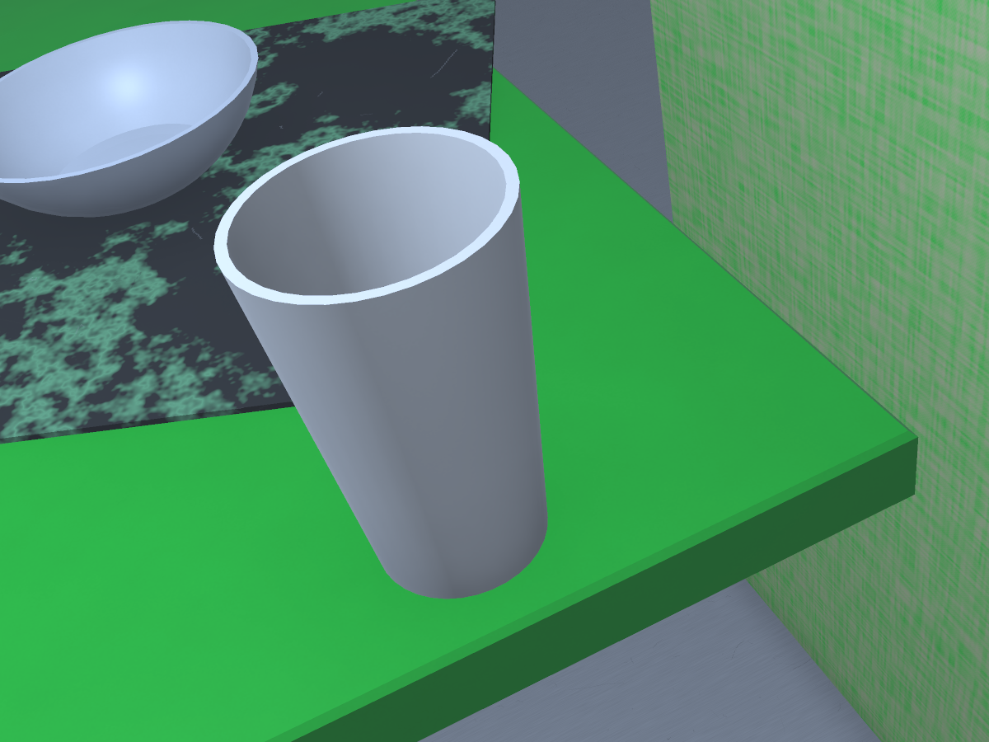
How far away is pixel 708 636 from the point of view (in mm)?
1298

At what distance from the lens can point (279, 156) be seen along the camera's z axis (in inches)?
20.51

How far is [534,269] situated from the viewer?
0.427 meters

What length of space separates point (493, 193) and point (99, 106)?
0.340 meters

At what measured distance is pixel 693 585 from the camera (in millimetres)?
332

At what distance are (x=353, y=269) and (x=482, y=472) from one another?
0.214 feet

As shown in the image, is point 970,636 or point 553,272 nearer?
point 553,272

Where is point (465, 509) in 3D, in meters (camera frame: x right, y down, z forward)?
(-0.007, 0.034, 0.295)

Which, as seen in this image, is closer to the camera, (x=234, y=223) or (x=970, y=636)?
(x=234, y=223)

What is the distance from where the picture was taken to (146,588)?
34.4 centimetres

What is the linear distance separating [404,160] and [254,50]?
0.245 meters

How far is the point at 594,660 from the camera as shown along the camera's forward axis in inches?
51.25

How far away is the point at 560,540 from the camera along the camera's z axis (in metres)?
0.329

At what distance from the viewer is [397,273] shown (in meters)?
0.316

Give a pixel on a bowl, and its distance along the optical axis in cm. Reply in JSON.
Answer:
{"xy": [123, 116], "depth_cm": 55.9}

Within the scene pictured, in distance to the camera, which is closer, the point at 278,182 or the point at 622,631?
the point at 278,182

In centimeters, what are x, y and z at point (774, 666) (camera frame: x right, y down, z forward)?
(29.3, 30.9, 125.5)

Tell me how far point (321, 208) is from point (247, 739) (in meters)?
0.134
